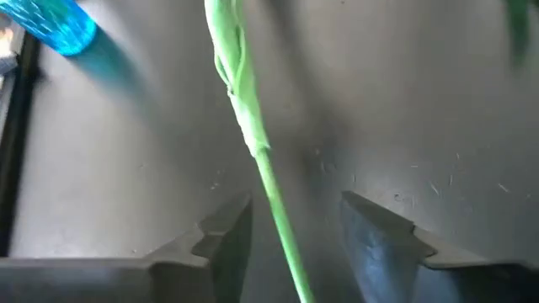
Before approaching the blue vase, the arm must first move 25.5 cm left and 9.4 cm up.
The gripper's remaining advance to be level with the blue vase is 23.7 cm.
